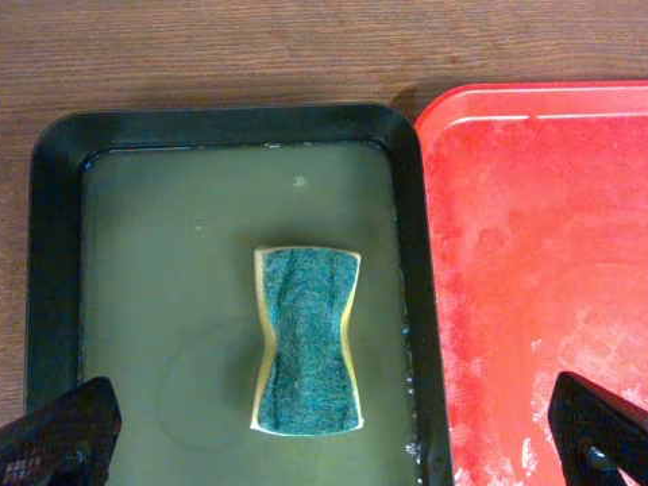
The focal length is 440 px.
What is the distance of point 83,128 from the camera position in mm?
223

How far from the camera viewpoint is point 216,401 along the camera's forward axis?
0.766 feet

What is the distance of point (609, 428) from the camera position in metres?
0.074

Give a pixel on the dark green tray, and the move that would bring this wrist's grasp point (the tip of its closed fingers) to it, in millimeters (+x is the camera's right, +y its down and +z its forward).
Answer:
[53,270], offset (-133, -20, 120)

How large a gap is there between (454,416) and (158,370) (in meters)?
0.163

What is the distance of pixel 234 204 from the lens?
25.0 centimetres

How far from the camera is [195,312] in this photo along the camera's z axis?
0.240m

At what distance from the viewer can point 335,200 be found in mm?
253

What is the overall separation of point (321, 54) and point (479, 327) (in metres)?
0.191

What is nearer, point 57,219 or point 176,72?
point 57,219

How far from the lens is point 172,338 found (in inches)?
9.34

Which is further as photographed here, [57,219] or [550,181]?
[550,181]

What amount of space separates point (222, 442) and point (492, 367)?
0.153 meters

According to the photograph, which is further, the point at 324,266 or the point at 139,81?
the point at 139,81

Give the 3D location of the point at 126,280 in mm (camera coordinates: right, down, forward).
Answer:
(-107, 20, 241)

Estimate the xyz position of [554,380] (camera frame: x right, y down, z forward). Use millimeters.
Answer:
(132, 79, 246)

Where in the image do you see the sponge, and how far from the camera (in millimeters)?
(307, 336), 218 millimeters

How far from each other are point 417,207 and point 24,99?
234mm

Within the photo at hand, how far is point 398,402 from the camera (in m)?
0.237
